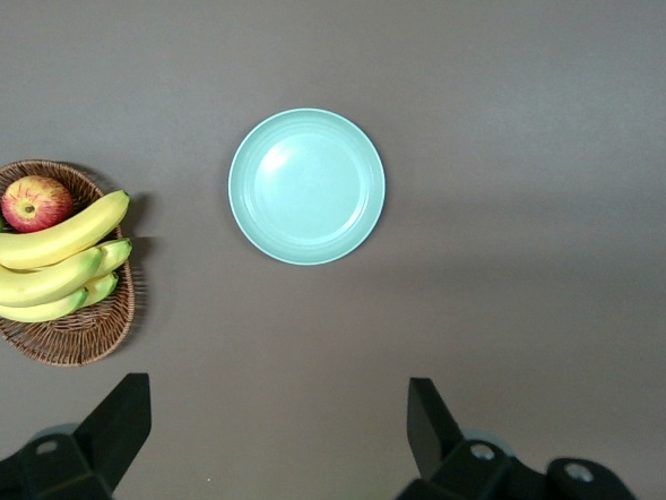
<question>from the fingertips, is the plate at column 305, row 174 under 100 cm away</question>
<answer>Yes.</answer>
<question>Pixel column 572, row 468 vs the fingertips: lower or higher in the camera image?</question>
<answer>Lower.</answer>
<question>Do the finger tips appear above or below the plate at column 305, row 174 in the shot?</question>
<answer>Below.</answer>
